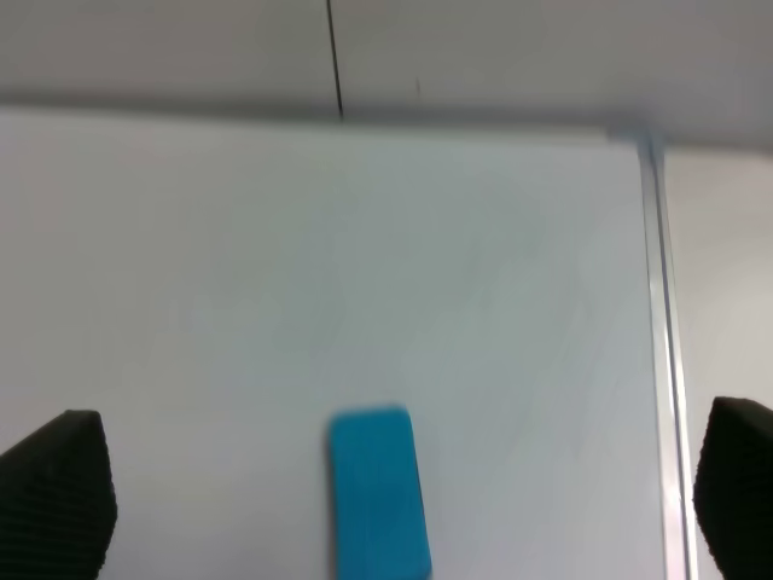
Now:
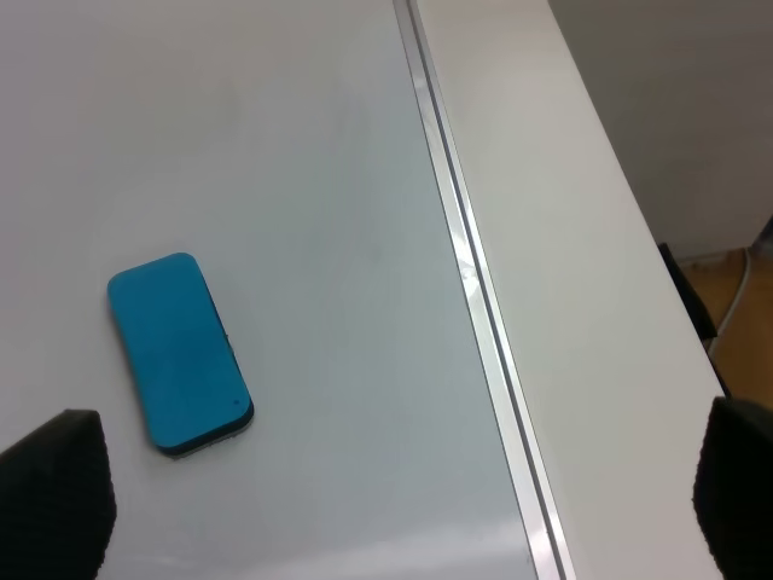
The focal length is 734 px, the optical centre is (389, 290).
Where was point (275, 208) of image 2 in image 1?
[490, 380]
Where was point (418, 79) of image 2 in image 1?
[654, 281]
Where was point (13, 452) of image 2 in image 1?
on the gripper
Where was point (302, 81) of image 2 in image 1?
[540, 261]
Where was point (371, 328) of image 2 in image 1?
[558, 530]
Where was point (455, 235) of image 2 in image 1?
[664, 454]
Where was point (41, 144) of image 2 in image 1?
[306, 274]
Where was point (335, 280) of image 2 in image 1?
[532, 469]
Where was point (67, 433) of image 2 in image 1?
on the gripper
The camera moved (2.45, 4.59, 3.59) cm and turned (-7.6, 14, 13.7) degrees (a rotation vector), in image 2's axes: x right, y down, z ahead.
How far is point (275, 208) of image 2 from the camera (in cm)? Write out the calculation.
Same point in image 1: (490, 380)
Lens distortion: small
Without the rotation = (490, 380) rotated by (7.6, -14, -13.7) degrees = (318, 278)
Disparity in y = 278 - 208 = 70 px
Pixels from centre = 278 - 290 = -12 px
Depth = (focal length · move down - pixels from centre · move ahead) / disparity = (734 · 4.59 - (-12) · 3.59) / 70 = (3369.06 - (-43.08)) / 70 = 3412.14 / 70 = 48.7 cm
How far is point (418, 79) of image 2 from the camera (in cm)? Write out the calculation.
Same point in image 1: (654, 281)
Lens distortion: small
Without the rotation = (654, 281) rotated by (7.6, -14, -13.7) degrees = (447, 147)
Disparity in y = 147 - 79 = 68 px
Pixels from centre = 147 - 290 = -143 px
Depth = (focal length · move down - pixels from centre · move ahead) / disparity = (734 · 4.59 - (-143) · 3.59) / 68 = (3369.06 - (-513.37)) / 68 = 3882.43 / 68 = 57.1 cm
